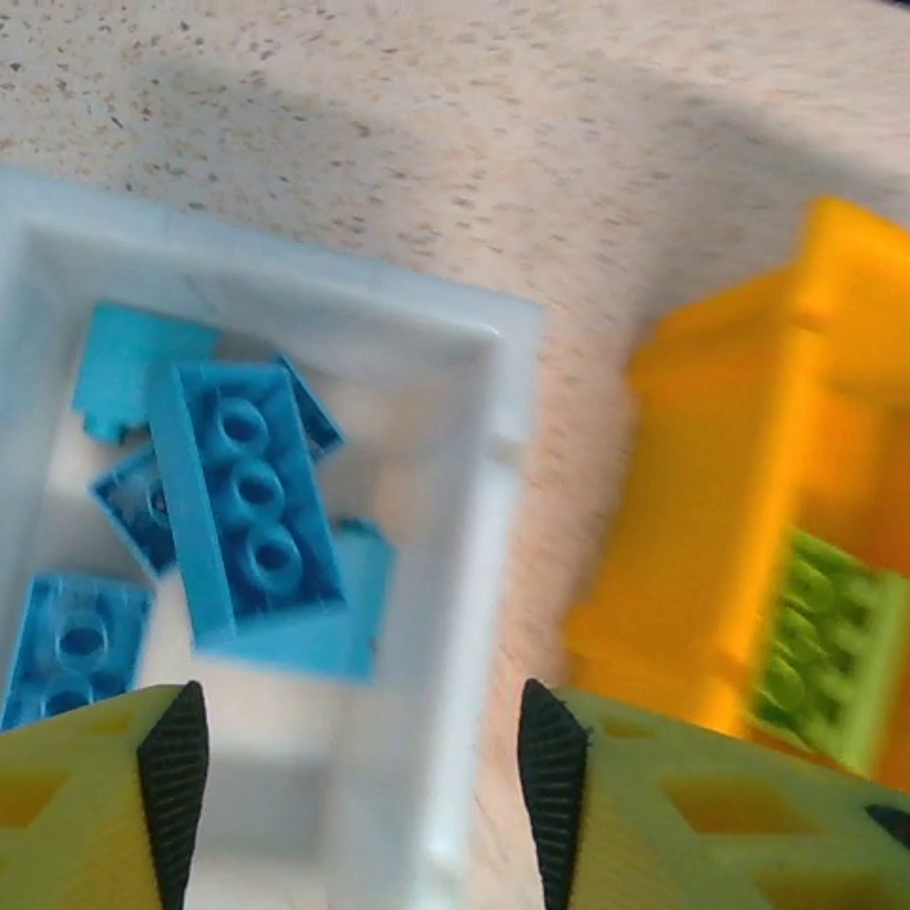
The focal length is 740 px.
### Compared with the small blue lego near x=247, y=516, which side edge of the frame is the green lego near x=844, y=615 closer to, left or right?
Right.

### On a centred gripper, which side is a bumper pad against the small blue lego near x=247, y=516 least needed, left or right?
Right.

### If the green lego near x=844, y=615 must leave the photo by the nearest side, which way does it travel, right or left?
Right.

